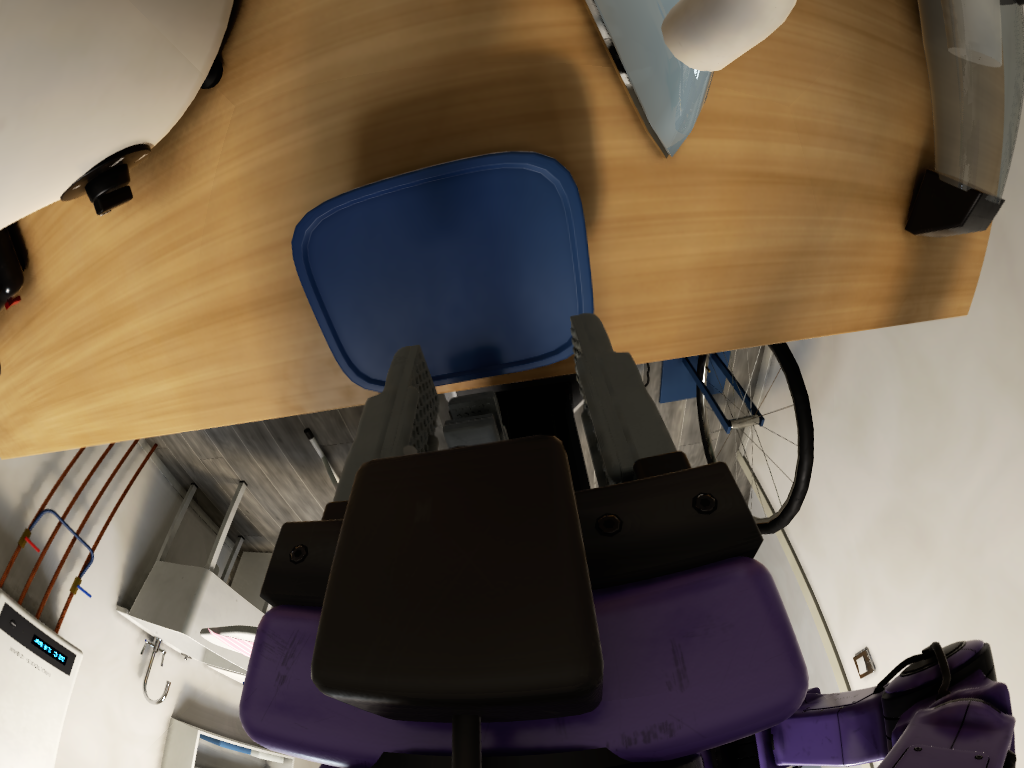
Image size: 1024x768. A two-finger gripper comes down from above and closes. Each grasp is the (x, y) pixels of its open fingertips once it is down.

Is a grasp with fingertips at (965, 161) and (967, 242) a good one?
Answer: Yes

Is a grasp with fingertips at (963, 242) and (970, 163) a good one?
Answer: Yes

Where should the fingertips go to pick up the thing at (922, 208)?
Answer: [[959, 235], [972, 173]]

